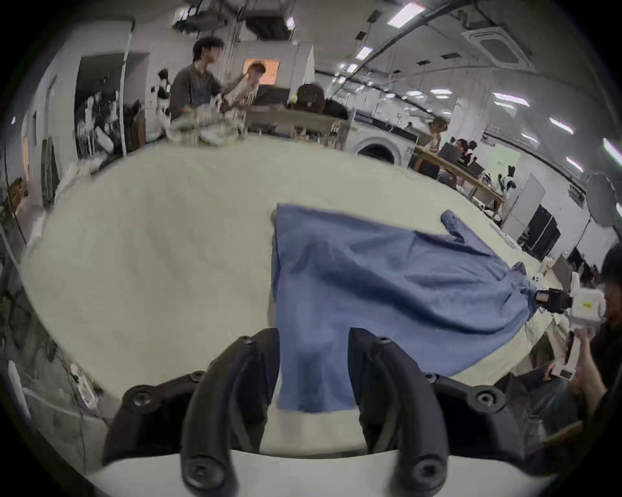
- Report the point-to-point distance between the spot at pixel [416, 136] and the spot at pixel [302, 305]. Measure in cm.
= 168.3
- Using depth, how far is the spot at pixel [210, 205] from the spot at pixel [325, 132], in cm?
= 152.1
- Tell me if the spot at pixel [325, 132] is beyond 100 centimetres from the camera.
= Yes
